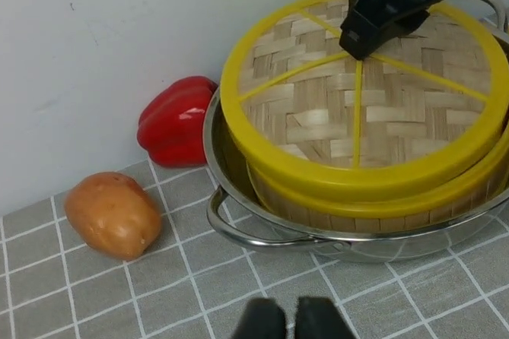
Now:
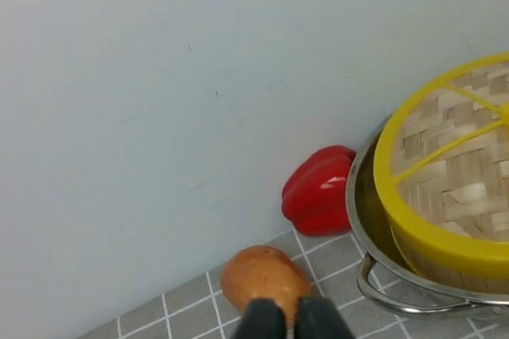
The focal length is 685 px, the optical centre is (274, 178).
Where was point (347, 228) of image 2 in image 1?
[203, 161]
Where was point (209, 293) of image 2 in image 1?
[53, 219]
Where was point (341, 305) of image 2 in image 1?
[190, 237]
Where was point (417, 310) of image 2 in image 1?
[263, 243]
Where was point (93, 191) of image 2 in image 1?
out of view
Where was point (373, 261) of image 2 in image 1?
[225, 194]
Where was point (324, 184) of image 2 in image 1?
[183, 114]
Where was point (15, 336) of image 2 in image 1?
out of view
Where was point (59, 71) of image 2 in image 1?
out of view
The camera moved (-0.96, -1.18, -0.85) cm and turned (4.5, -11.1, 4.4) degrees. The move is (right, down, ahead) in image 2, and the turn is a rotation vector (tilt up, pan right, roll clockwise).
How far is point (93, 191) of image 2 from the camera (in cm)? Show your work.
In image 1: out of view, so can't triangulate
Depth by eye ≈ 58.5 cm
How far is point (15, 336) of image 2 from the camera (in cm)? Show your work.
In image 1: out of view, so can't triangulate
Depth by eye ≈ 64.3 cm
